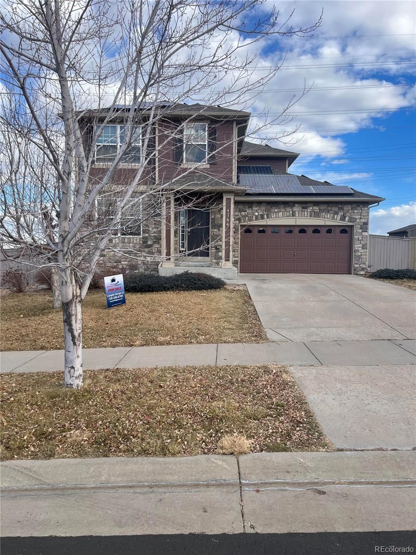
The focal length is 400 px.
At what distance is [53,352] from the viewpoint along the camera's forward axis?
7.62 meters

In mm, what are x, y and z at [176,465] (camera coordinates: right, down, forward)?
(-287, 1700, 3613)

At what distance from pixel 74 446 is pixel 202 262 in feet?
40.5

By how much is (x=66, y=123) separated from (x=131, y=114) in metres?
0.82

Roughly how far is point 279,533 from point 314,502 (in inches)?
17.3

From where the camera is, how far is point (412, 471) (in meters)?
3.46

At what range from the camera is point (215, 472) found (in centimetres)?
348

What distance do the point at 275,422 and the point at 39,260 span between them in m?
3.45

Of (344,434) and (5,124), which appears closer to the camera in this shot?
(344,434)

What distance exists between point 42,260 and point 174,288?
7838 millimetres

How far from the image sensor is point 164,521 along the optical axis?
9.65 feet

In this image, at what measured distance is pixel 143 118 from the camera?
626 cm

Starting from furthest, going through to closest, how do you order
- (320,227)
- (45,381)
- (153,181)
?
(320,227) > (153,181) > (45,381)

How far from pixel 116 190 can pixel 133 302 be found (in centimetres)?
574

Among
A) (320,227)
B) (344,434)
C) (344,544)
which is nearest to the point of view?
(344,544)

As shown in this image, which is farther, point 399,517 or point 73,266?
point 73,266

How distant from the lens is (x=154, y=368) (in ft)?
20.2

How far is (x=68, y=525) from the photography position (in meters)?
2.94

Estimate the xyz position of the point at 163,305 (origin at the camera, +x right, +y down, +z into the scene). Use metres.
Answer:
(-1.18, 0.73, 10.61)

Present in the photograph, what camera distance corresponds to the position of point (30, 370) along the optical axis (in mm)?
6422

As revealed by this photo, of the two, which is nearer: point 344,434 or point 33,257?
point 344,434

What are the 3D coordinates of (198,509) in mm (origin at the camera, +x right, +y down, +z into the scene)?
(-73, 1775, 3051)

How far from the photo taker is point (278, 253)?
17.8 m
